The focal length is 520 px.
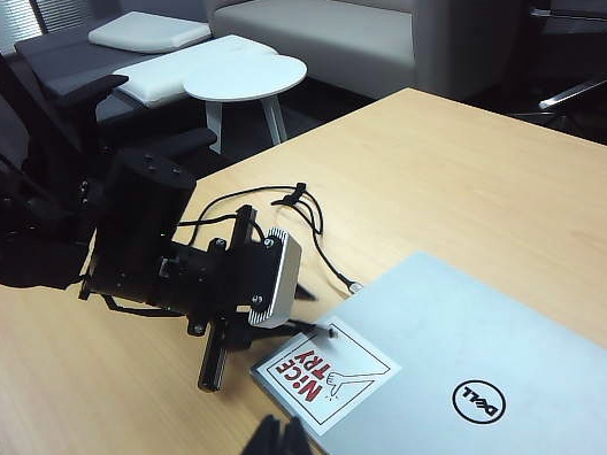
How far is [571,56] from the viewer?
6.421 feet

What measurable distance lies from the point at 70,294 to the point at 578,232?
58.5 centimetres

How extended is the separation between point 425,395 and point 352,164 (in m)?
0.434

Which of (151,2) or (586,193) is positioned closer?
(586,193)

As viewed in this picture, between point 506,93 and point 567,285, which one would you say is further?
point 506,93

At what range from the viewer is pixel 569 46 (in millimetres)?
2040

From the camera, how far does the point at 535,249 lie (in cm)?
57.0

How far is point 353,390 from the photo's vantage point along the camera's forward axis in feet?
1.403

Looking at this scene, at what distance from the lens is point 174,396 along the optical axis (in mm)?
473

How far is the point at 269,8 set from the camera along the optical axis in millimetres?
3132

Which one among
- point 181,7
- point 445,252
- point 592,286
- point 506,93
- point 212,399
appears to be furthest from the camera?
point 181,7

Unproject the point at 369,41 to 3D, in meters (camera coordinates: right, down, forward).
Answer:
(0.300, -0.839, 2.370)

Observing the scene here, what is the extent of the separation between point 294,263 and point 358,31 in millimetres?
2359

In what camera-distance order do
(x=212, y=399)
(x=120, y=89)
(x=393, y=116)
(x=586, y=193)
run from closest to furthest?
(x=212, y=399) → (x=586, y=193) → (x=393, y=116) → (x=120, y=89)

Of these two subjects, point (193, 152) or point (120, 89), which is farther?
point (120, 89)

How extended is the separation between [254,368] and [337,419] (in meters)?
0.091

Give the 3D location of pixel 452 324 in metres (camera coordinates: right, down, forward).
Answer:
(0.136, 0.089, 0.469)

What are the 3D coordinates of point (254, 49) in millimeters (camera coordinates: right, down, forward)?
(-231, -846, 2530)

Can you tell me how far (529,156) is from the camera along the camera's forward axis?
736 millimetres

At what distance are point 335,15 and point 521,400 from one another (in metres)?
2.745

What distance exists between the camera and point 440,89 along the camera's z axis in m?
2.151

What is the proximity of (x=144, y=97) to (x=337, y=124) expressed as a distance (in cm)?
157.8

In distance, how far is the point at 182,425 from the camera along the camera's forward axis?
1.469 feet
